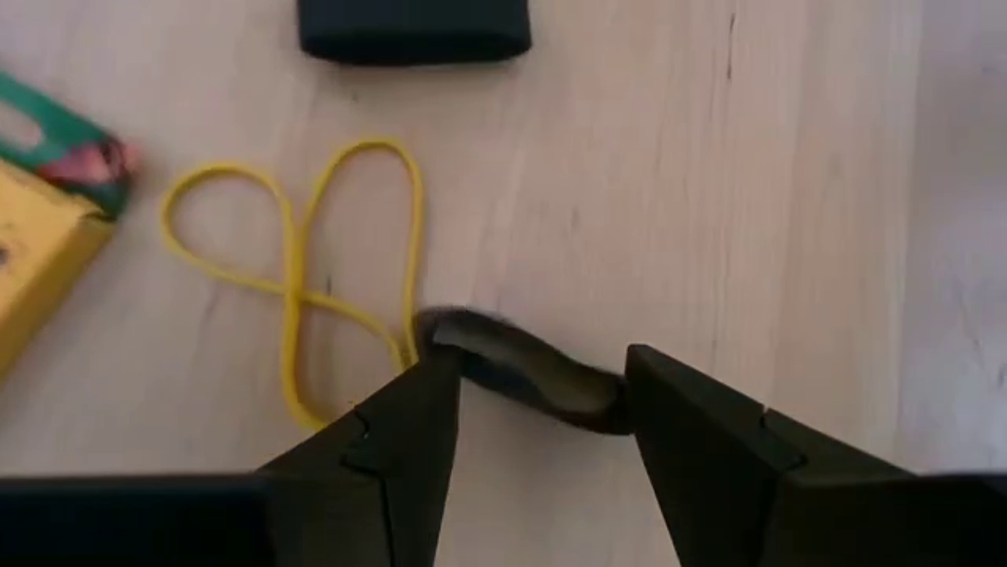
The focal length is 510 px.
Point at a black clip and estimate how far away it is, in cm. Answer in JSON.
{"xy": [527, 367], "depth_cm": 11.6}
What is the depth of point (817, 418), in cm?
15.4
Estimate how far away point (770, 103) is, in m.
0.16
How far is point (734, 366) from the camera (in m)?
0.15
